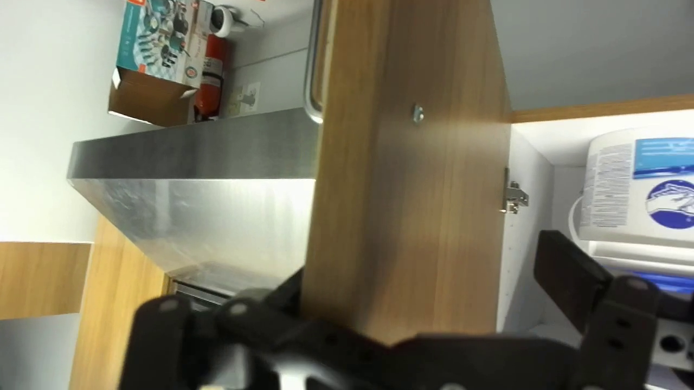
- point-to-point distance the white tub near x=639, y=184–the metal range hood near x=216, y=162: 506 millimetres
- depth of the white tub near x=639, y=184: 470 millimetres
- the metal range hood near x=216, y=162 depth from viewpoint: 487 millimetres
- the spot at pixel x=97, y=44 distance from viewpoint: 1391 millimetres
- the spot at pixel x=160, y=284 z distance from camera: 1085 millimetres
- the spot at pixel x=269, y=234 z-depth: 527 millimetres
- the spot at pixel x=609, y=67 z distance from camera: 735 millimetres
